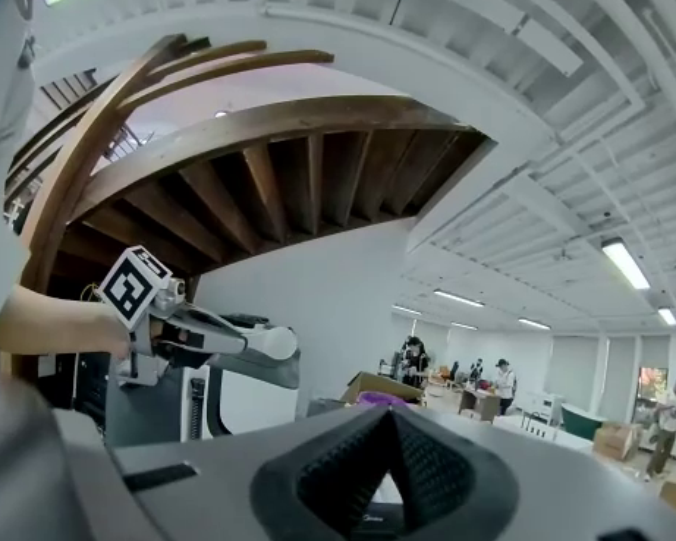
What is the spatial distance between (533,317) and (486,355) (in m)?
1.858

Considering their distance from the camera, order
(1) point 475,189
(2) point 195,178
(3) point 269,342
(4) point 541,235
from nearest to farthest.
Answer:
(3) point 269,342
(2) point 195,178
(1) point 475,189
(4) point 541,235

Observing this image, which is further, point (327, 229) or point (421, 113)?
point (327, 229)

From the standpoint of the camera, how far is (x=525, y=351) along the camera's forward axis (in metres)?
4.399

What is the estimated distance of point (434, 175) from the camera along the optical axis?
1.640 metres

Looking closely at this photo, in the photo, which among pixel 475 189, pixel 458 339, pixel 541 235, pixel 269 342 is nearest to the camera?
pixel 269 342

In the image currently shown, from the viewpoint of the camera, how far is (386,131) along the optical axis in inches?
43.61

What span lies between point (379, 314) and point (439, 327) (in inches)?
197.91

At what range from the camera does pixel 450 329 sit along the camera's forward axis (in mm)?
6098

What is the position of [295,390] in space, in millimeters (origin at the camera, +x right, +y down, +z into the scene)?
(-162, 412, 716)

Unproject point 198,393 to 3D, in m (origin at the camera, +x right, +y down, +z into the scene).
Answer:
(-0.438, 0.352, 0.582)

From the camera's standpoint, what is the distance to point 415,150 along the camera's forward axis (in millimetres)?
1308

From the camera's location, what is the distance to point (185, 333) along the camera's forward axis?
250 mm

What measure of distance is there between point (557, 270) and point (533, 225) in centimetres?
119.2

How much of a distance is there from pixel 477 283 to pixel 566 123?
10.885 ft

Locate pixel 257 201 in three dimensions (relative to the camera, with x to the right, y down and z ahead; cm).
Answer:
(-48.4, -40.8, 131.5)

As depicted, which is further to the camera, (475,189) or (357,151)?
(475,189)

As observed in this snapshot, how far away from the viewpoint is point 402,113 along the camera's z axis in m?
0.914

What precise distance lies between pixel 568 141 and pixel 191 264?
108.78 inches

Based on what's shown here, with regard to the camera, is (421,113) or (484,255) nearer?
(421,113)

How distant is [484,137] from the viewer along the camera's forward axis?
1.131 metres

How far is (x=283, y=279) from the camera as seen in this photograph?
1985 millimetres

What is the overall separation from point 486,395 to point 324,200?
4600 millimetres
